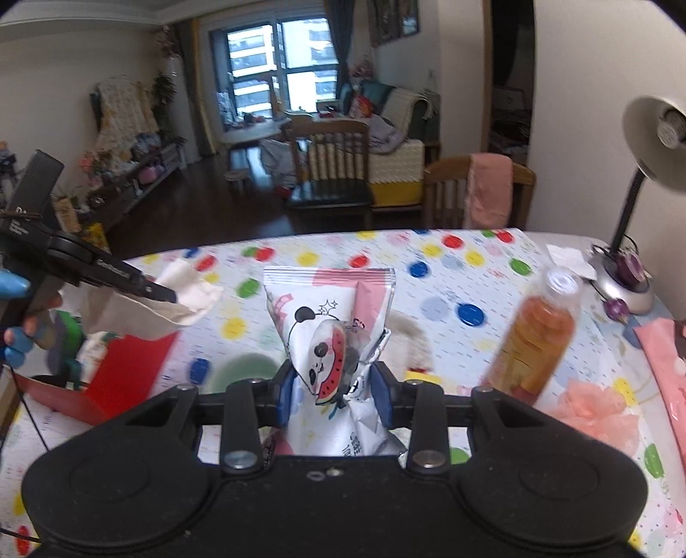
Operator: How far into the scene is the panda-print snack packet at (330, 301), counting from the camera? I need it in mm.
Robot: 140
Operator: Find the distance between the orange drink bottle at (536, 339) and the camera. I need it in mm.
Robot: 233
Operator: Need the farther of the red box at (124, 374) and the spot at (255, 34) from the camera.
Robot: spot at (255, 34)
